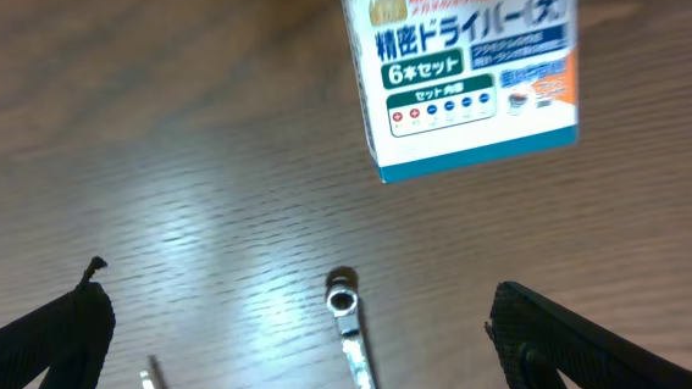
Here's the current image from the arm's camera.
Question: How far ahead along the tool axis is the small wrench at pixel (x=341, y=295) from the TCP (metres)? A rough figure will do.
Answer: In the gripper's forward direction, the gap from the tips to the small wrench at pixel (x=341, y=295) measures 0.08 metres.

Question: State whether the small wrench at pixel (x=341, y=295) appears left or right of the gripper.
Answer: Relative to the end effector, the small wrench at pixel (x=341, y=295) falls on the right.

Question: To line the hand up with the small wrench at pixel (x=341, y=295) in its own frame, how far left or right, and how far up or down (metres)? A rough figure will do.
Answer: To line the gripper up with the small wrench at pixel (x=341, y=295) in its own frame, it should move 0.02 metres right and 0.07 metres down.

